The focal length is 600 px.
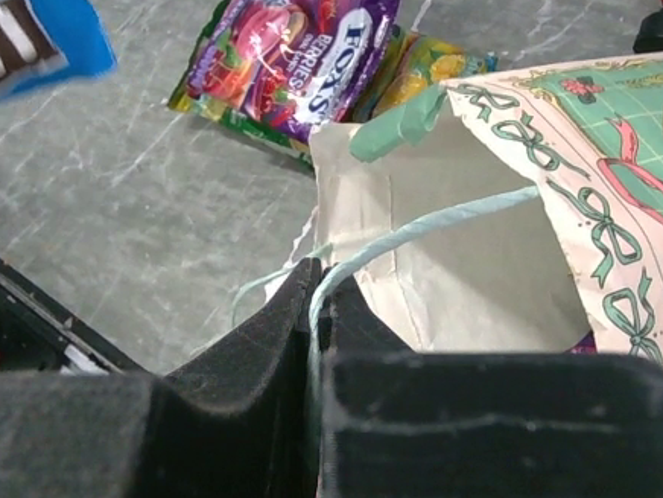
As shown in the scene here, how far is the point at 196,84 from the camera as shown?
0.478m

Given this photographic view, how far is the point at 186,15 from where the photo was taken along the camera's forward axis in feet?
1.853

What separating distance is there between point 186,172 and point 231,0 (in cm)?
15.4

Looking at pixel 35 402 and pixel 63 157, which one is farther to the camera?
pixel 63 157

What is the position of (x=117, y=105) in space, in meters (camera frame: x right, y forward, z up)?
(-0.207, 0.576, 0.139)

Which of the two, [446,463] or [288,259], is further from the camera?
[288,259]

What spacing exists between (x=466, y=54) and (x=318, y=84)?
114 mm

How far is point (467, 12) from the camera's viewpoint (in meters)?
0.469

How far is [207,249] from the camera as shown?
51.6 cm

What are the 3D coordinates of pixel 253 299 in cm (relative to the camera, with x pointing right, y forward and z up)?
(-6.4, 49.6, -4.0)

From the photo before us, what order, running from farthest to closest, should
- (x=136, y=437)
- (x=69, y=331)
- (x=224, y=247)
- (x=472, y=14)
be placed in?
(x=69, y=331), (x=224, y=247), (x=472, y=14), (x=136, y=437)

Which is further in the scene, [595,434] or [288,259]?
[288,259]

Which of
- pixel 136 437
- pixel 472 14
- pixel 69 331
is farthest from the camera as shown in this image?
pixel 69 331

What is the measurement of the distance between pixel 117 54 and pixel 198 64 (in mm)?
157

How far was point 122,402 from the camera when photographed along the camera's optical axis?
34 mm

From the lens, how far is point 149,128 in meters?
0.558

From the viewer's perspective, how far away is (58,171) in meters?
0.587

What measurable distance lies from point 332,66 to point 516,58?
14.3 centimetres

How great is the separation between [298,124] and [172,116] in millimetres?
168

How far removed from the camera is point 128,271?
0.540 m

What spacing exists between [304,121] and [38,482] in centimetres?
42.2

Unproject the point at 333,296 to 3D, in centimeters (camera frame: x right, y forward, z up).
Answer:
(0.1, 12.1, -0.9)

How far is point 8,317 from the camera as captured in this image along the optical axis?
1.832 feet
